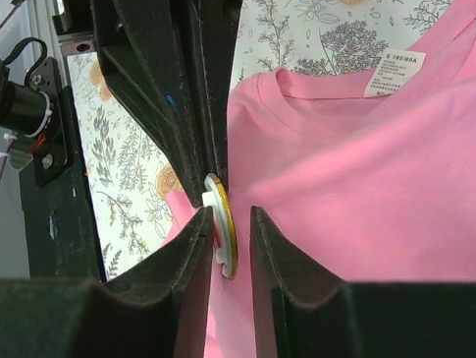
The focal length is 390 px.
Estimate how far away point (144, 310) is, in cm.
4.5
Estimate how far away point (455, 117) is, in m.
0.230
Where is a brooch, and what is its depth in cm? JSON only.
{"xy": [223, 235], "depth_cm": 15.0}
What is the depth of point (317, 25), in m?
0.332
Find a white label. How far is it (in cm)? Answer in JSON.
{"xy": [394, 73], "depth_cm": 27.9}
